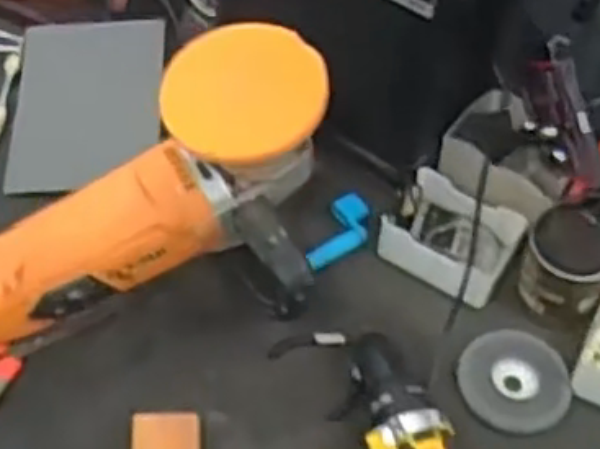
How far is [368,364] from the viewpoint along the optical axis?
823 millimetres

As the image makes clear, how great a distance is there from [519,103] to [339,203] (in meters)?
0.188

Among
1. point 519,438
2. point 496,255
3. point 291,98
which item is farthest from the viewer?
point 496,255

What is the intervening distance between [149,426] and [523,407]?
0.297 meters

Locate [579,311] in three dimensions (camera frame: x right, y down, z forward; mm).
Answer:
(236, 73, 864)

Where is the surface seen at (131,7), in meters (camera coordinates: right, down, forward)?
(-0.167, -0.216, 1.013)

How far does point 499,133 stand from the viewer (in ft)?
3.049

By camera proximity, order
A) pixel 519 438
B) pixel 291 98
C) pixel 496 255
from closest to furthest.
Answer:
pixel 291 98 → pixel 519 438 → pixel 496 255

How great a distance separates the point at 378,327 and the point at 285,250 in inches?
6.13

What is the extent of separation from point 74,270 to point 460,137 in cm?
37.4

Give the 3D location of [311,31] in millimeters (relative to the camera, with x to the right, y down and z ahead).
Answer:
(10, -176, 928)

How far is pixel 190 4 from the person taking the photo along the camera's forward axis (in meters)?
1.024

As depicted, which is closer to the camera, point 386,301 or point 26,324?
point 26,324

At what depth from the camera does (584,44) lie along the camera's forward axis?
92.4 centimetres

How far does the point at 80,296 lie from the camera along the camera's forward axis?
78.5 cm

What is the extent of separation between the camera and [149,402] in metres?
0.823

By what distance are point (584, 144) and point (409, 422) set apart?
0.269 metres

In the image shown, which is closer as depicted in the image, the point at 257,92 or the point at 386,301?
the point at 257,92

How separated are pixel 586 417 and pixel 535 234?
15.3cm

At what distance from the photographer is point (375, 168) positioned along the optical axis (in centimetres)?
96.2

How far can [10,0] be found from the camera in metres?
1.075

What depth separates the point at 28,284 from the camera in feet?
2.528
